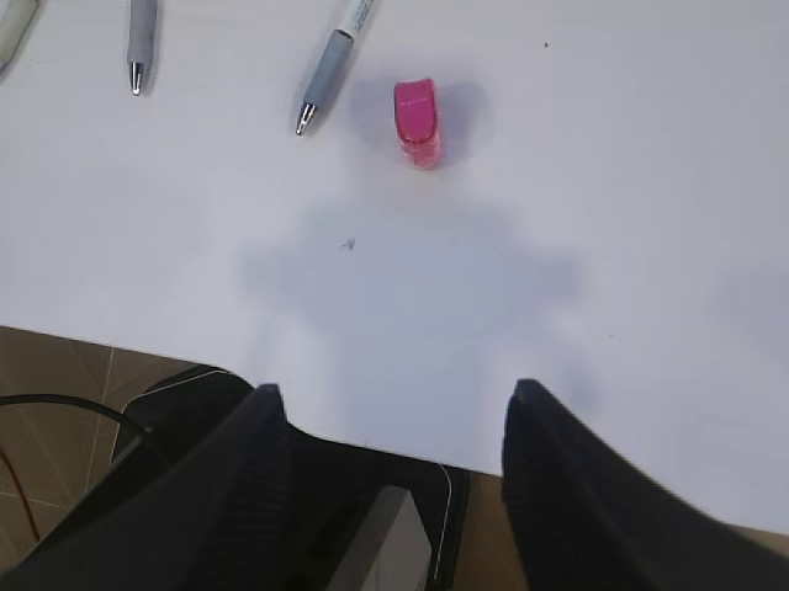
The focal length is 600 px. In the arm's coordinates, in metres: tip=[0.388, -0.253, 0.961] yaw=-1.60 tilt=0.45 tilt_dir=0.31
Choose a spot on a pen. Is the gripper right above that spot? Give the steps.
Pen: at (335, 56)
Spot straight below the gripper: (441, 322)
Gap right in the image ≈ -0.054 m
Gap up in the image ≈ 0.133 m
Image right, in the arm's axes = (cos(yaw), sin(yaw)) = (cos(-1.60), sin(-1.60)) = (-0.029, -1.000)
Image up, in the arm's axes = (-sin(yaw), cos(yaw)) = (1.000, -0.029)
Move = gap right · image right + gap up · image up = -0.054 · (-0.029, -1.000) + 0.133 · (1.000, -0.029) = (0.135, 0.050) m
Target = tip + move = (0.388, -0.253) + (0.135, 0.050) = (0.523, -0.203) m
Distance to move = √(0.135² + 0.050²) = 0.144 m
Lined up (within 0.02 m)? 0.144 ≥ 0.02, so no
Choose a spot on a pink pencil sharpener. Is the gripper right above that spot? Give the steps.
Pink pencil sharpener: at (414, 97)
Spot straight below the gripper: (441, 322)
Gap right in the image ≈ -0.011 m
Gap up in the image ≈ 0.104 m
Image right, in the arm's axes = (cos(yaw), sin(yaw)) = (cos(-1.60), sin(-1.60)) = (-0.029, -1.000)
Image up, in the arm's axes = (-sin(yaw), cos(yaw)) = (1.000, -0.029)
Move = gap right · image right + gap up · image up = -0.011 · (-0.029, -1.000) + 0.104 · (1.000, -0.029) = (0.104, 0.008) m
Target = tip + move = (0.388, -0.253) + (0.104, 0.008) = (0.492, -0.245) m
Distance to move = √(0.104² + 0.008²) = 0.104 m
Lined up (within 0.02 m)? 0.104 ≥ 0.02, so no
